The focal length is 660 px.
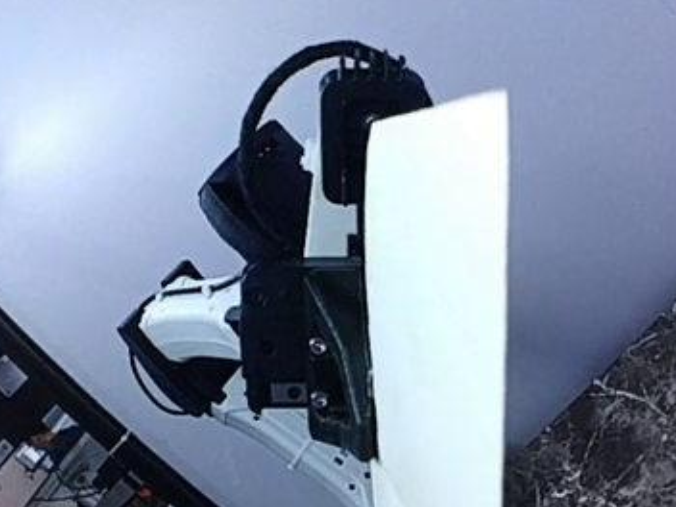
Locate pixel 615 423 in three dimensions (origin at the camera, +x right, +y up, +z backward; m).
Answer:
(0.301, -0.183, -0.655)

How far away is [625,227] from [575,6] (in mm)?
285

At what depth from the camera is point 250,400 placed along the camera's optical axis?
258 millimetres

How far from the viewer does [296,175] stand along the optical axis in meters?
0.325

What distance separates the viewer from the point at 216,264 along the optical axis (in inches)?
30.59

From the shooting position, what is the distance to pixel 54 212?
76.3 cm

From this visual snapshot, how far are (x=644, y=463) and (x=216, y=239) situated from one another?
53.2cm

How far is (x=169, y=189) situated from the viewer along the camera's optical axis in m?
0.763

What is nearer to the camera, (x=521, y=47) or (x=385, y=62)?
(x=385, y=62)

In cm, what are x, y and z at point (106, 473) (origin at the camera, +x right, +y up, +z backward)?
(-36.4, -32.6, -93.4)

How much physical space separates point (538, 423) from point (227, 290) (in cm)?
50.1

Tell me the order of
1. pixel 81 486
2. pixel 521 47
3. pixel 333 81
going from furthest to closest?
pixel 81 486
pixel 521 47
pixel 333 81

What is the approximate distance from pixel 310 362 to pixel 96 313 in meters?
0.601

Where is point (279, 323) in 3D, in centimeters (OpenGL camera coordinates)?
(-2.2, -2.6, -24.8)

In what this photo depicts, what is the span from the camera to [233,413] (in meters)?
0.582

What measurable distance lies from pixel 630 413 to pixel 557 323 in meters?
0.165

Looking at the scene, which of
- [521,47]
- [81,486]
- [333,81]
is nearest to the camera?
[333,81]

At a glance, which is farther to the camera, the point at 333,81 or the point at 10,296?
the point at 10,296

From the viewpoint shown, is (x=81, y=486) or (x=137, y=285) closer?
(x=137, y=285)

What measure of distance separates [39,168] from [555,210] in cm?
63.3

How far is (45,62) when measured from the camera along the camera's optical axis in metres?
0.739

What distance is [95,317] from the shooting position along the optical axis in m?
0.781

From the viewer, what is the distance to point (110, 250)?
30.35 inches
